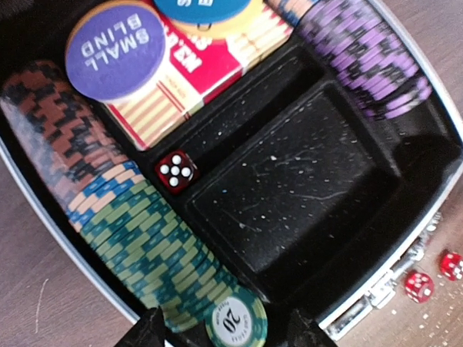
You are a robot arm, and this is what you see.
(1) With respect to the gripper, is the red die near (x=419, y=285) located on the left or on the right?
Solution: right
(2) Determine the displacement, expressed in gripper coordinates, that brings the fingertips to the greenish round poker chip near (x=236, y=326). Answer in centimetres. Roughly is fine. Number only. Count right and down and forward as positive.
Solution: 1, 2, 1
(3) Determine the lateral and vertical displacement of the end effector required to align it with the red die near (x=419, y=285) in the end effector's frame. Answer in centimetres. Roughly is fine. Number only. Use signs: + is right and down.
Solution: 13, 3
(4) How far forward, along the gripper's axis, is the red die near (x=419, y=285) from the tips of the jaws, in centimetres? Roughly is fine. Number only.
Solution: 3
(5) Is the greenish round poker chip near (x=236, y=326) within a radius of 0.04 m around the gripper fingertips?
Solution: Yes
